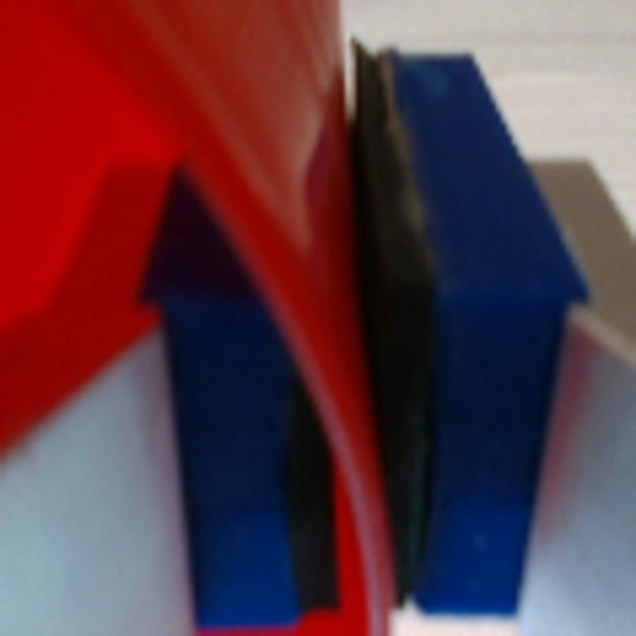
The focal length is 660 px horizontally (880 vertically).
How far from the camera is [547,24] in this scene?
137mm

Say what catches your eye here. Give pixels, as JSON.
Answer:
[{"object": "red cup wall", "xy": [272, 212]}]

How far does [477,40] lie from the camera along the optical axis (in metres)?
0.141

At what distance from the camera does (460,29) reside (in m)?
0.140

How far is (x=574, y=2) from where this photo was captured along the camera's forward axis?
0.443 feet

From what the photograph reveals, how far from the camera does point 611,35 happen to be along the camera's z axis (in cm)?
13.8
